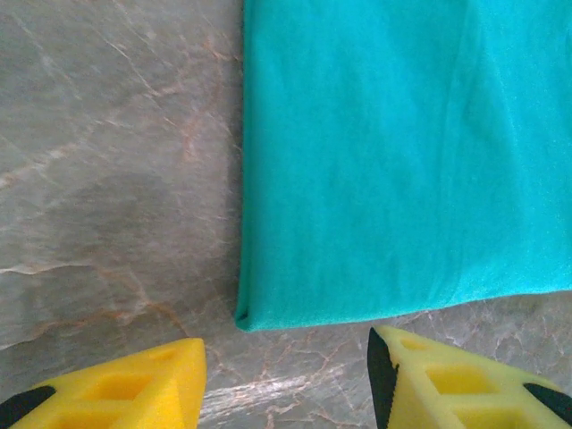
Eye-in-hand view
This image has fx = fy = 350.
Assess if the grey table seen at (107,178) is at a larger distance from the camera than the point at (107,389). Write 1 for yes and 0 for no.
1
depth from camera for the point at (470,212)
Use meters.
around 0.157 meters
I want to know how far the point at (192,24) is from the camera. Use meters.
around 0.119 meters
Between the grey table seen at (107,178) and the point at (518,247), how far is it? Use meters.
around 0.176 meters
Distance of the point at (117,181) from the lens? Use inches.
around 4.3 inches
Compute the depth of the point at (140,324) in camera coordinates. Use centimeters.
around 11.4 centimeters
